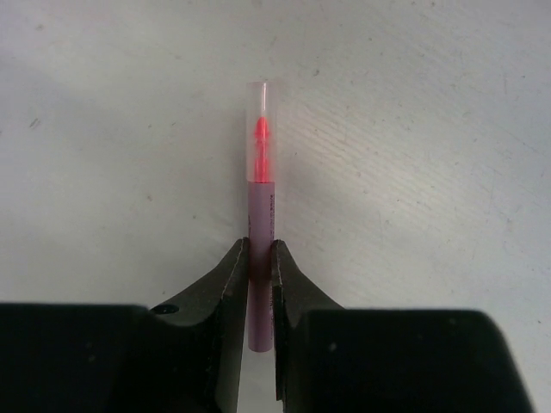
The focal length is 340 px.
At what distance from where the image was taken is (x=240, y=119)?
0.159m

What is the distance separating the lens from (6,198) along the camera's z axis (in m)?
0.169

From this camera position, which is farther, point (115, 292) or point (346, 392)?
point (115, 292)

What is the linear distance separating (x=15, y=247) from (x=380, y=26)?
0.210 m

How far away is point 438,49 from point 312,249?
0.109m

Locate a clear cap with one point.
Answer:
(262, 148)

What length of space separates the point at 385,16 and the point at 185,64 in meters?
0.094

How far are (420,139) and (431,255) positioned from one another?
0.182 ft

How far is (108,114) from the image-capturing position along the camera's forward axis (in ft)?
0.531

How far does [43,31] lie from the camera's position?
0.159 m

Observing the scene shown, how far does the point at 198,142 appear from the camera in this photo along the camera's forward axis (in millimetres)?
162

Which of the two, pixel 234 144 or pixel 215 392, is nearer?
pixel 215 392

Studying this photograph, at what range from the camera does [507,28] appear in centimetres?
14.9

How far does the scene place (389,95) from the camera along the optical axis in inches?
6.10

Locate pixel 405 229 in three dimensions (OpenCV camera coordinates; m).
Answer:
(0.063, 0.008, 0.162)

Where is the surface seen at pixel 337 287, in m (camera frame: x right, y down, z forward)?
(0.031, 0.038, 0.167)

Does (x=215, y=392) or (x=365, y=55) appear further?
(x=365, y=55)

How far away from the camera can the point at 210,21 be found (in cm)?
15.5
